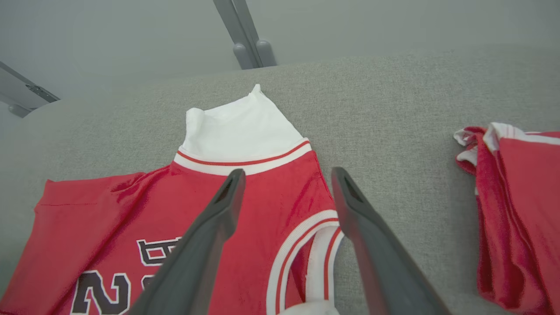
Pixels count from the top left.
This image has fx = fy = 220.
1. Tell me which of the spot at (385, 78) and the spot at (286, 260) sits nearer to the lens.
the spot at (286, 260)
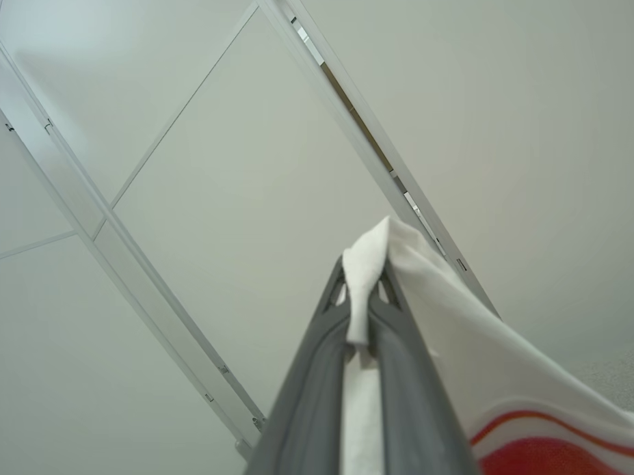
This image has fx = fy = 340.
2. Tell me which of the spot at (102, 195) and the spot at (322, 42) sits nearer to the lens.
the spot at (322, 42)
